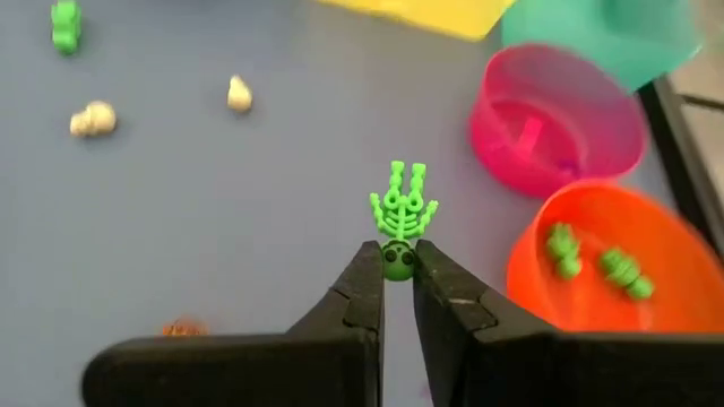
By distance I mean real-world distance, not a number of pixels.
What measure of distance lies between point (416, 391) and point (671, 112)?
1.048ft

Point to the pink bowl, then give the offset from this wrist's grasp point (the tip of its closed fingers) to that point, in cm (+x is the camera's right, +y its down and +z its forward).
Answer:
(554, 119), offset (14.7, -8.5, 18.8)

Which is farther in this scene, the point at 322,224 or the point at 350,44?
the point at 350,44

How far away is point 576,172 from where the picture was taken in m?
0.272

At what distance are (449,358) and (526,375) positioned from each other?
3.0 cm

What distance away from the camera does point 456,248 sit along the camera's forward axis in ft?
0.767

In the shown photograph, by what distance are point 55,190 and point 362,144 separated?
0.601 ft

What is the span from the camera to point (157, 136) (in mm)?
231

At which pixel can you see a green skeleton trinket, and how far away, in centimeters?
(399, 215), 10.4 centimeters

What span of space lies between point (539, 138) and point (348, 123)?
0.492 feet

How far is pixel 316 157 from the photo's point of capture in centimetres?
24.5

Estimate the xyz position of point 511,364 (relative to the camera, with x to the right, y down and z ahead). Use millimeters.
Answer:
(19, 21, 46)

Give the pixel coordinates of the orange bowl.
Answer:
(594,254)

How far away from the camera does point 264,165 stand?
235mm

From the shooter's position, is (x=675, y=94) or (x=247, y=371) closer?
(x=247, y=371)

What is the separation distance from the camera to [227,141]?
23.8 centimetres

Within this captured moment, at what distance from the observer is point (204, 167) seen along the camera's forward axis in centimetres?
22.7

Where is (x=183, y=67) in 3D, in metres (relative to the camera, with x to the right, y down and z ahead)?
(-0.126, -0.095, 0.259)

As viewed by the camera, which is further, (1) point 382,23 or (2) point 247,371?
(1) point 382,23

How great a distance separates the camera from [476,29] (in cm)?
32.1
